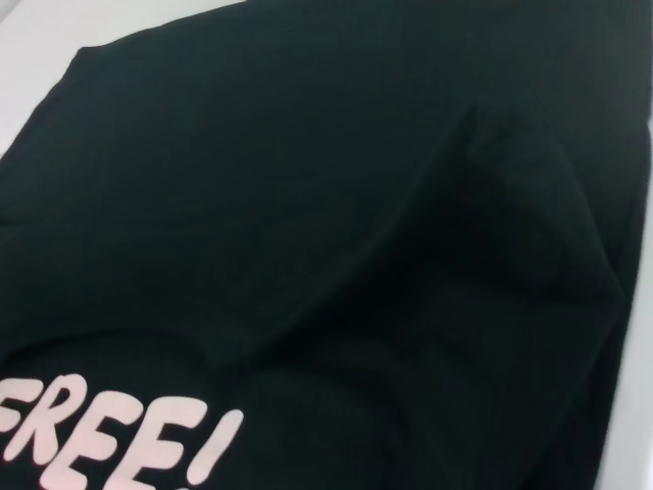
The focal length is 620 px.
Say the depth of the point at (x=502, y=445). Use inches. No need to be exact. roughly 9in
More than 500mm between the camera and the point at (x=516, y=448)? no
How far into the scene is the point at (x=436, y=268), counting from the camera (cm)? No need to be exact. roughly 29cm
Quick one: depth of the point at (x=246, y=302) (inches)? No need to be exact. roughly 13in
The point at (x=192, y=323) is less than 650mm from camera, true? yes
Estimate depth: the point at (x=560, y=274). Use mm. roughly 258mm
